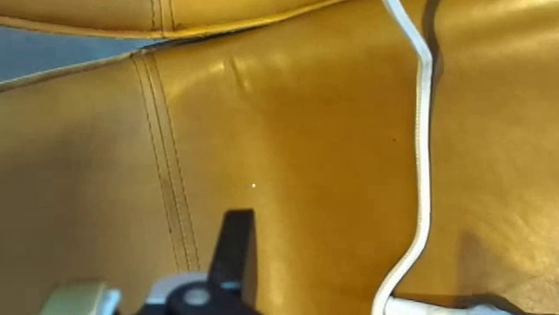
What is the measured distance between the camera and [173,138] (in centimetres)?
39.0

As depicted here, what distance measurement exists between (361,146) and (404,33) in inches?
2.73

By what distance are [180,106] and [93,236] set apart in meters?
0.09

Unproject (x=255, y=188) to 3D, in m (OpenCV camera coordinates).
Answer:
(-0.015, 0.019, 0.403)

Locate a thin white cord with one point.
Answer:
(425, 139)

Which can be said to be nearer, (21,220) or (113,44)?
(21,220)

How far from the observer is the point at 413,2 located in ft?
1.13

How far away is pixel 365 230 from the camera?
380 millimetres

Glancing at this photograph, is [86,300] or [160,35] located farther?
[160,35]

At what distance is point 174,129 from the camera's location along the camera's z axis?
0.39 m

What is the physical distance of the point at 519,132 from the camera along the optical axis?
13.03 inches

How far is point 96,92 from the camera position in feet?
1.18

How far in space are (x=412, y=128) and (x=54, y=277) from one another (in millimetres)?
205

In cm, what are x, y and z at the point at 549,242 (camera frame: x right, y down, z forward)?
(14.4, 4.5, 33.3)

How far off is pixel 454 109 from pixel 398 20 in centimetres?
5.7

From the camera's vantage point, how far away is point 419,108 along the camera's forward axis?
0.35 meters

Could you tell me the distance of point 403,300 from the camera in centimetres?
37.6

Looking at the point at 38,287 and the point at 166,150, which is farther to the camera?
the point at 166,150
